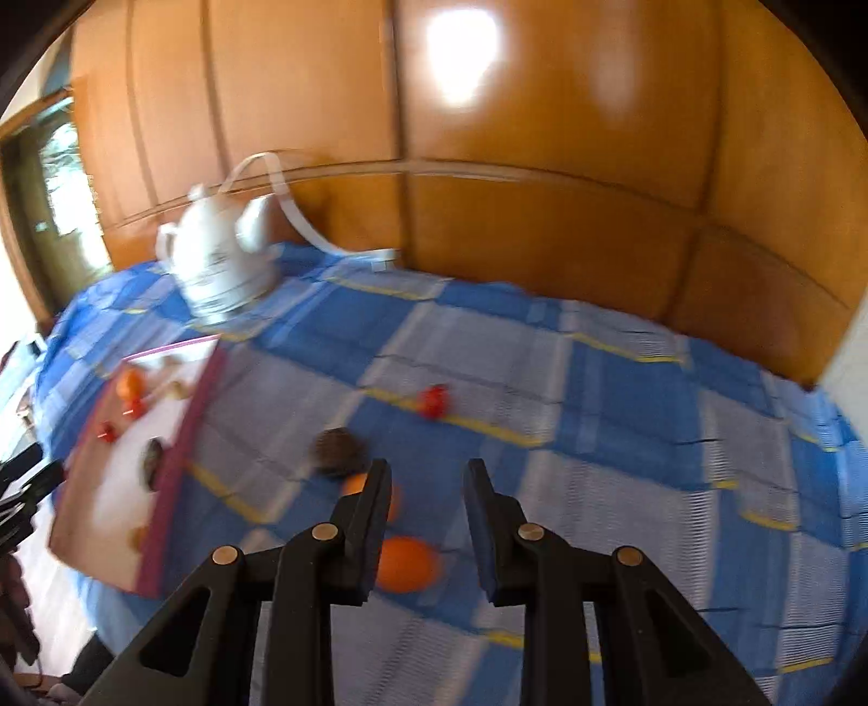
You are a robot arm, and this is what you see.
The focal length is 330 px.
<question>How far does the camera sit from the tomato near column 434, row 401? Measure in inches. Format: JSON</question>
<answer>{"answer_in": 11.0}</answer>
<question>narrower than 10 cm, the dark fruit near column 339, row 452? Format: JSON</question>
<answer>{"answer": true}</answer>
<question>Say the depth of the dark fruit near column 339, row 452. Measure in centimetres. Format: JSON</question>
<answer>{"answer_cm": 24.3}</answer>
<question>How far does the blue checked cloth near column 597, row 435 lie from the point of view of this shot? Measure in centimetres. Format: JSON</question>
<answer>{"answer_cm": 26.6}</answer>
